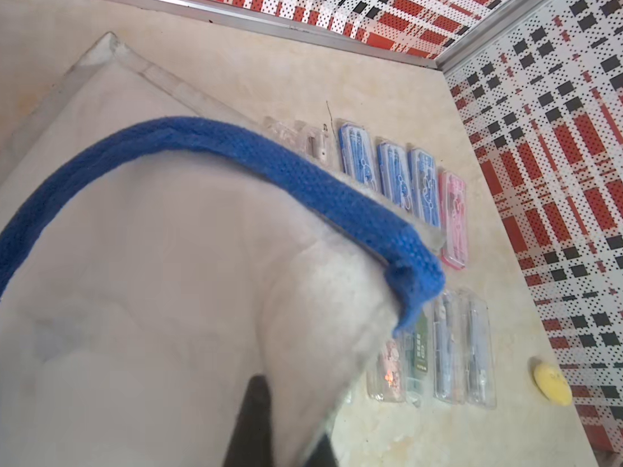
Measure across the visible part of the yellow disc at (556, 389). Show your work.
Actual size ≈ 7.3 cm
Opposite edges: (539, 364), (567, 405)
Apparent size = √((567 − 539)² + (405 − 364)²) = 50 px
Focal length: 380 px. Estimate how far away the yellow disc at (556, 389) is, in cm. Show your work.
Depth = focal length × actual size / apparent size = 380 × 7.3 / 50 = 55.5 cm
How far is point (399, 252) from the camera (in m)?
0.098
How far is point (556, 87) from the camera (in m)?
0.694
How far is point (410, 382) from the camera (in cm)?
45.4
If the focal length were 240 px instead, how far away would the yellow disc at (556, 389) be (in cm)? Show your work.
Depth = focal length × actual size / apparent size = 240 × 7.3 / 50 = 35.0 cm
